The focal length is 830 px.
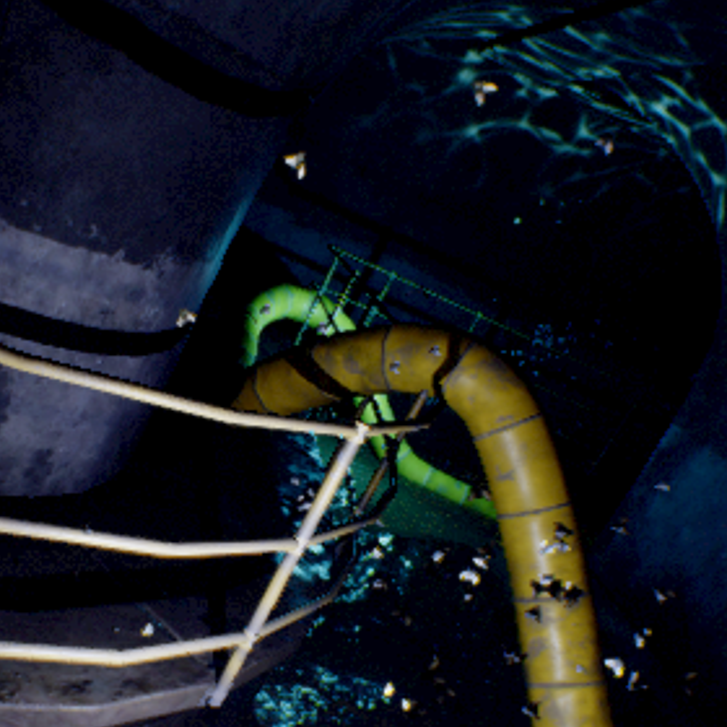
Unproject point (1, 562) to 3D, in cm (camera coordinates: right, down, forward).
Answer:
(-154, 84, 324)

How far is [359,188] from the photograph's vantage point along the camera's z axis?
11.8 metres

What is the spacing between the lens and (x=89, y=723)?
108 inches

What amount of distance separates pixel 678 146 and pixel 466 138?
11.0 ft

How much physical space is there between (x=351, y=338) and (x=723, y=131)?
430 cm

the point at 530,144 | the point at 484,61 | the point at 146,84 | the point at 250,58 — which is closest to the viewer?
the point at 146,84

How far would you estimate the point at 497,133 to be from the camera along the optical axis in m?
11.3

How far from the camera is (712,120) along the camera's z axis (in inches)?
307

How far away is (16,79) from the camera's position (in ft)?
10.1

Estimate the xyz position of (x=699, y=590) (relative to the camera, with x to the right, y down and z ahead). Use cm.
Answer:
(264, 188, 710)

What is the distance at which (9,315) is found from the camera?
3392 millimetres

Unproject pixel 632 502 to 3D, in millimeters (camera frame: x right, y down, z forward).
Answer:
(2482, 1381, 8405)

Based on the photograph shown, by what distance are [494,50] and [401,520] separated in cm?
503

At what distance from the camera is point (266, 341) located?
32.2 ft

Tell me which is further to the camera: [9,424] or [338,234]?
[338,234]

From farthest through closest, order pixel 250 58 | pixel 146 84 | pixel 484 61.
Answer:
pixel 484 61 → pixel 250 58 → pixel 146 84

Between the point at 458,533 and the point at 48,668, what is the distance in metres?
6.89

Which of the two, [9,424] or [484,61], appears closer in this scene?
[9,424]

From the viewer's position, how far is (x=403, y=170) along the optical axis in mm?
11760

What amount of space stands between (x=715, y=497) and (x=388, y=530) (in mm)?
2815

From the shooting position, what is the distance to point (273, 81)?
374 centimetres

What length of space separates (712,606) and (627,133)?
5952 mm

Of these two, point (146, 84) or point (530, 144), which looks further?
point (530, 144)
